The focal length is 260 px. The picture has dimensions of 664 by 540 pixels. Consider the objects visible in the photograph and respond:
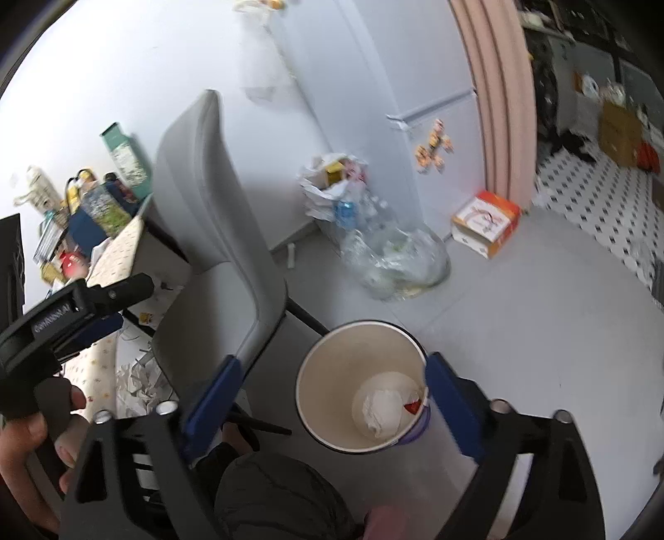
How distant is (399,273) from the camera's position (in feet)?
2.709

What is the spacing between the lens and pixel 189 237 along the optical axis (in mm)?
699

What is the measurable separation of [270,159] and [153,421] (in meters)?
1.150

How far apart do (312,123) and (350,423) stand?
1161 mm

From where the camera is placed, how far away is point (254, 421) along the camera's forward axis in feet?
2.145

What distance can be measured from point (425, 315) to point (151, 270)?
126.1 cm

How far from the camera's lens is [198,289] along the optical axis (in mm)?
718

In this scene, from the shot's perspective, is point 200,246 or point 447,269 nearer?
point 200,246

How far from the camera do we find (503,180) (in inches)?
33.18

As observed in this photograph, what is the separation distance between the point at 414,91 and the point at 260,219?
2.906 ft

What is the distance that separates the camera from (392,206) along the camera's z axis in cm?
98.7

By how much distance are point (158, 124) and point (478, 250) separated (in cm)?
139.3

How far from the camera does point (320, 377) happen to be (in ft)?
1.620

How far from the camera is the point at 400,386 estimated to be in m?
0.558

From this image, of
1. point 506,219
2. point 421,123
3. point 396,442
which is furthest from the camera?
point 506,219

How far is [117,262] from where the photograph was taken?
371mm

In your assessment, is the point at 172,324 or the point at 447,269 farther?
the point at 447,269

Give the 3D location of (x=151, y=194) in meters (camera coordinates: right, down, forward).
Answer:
(-0.676, -0.337, 0.734)

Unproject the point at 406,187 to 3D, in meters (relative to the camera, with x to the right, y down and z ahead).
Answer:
(0.260, -0.338, 0.820)

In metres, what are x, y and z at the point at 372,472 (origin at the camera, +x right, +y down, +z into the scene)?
(0.124, 0.567, 0.615)

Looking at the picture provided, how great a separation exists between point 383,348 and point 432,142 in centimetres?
64.4

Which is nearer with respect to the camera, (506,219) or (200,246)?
(200,246)

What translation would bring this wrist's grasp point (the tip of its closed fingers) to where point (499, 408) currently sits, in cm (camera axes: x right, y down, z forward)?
(5.8, 0.7, -6.1)

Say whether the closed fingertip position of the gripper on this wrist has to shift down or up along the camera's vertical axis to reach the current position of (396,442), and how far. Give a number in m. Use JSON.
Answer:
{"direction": "down", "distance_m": 0.200}

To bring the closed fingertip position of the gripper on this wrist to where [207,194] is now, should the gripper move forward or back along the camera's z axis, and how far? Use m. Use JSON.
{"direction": "forward", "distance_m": 0.239}

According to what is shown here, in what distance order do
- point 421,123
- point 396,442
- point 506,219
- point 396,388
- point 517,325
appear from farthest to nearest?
point 506,219, point 517,325, point 421,123, point 396,388, point 396,442

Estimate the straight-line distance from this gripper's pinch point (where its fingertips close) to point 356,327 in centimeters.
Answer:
34.7
